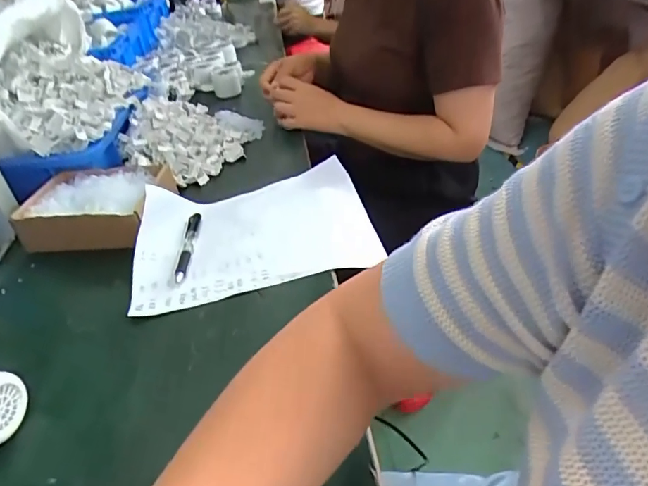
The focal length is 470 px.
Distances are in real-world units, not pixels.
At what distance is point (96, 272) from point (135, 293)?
10.4 cm

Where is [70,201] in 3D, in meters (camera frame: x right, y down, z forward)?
(-0.343, -0.056, 0.665)

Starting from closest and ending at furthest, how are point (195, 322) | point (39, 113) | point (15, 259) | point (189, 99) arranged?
point (195, 322)
point (15, 259)
point (39, 113)
point (189, 99)

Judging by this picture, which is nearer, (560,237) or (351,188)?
(560,237)

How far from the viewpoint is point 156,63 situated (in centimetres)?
126.5

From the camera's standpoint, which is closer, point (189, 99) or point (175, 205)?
point (175, 205)

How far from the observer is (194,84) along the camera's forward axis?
3.599ft

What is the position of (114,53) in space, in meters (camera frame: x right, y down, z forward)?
(-0.472, -0.429, 1.099)

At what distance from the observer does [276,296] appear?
0.515m

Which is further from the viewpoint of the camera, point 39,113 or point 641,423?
point 39,113

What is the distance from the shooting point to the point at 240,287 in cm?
52.9

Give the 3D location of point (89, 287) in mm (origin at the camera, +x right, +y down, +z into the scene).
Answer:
(-284, 54, 594)

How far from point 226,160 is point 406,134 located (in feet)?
1.033

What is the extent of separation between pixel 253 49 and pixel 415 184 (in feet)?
2.718

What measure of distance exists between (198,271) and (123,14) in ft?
4.598

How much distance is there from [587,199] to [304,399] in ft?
0.616

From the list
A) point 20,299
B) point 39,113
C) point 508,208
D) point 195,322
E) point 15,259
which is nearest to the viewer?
point 508,208

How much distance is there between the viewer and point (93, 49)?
1.117 metres

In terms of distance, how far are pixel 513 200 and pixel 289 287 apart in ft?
1.085

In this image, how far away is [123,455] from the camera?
385mm

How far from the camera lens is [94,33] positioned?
1400mm

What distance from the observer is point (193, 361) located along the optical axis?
452 millimetres

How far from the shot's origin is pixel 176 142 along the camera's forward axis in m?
0.812
